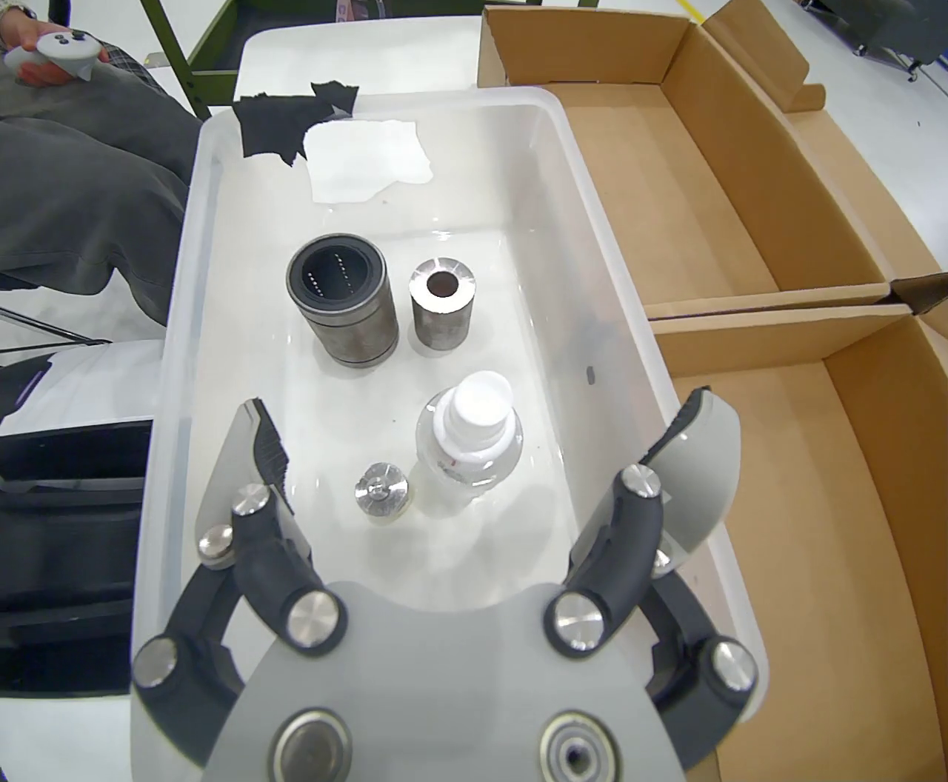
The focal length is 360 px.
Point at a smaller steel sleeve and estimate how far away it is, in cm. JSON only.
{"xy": [441, 302], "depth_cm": 19.9}
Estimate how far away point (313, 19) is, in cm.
71.7
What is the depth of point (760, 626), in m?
0.19
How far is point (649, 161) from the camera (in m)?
0.32
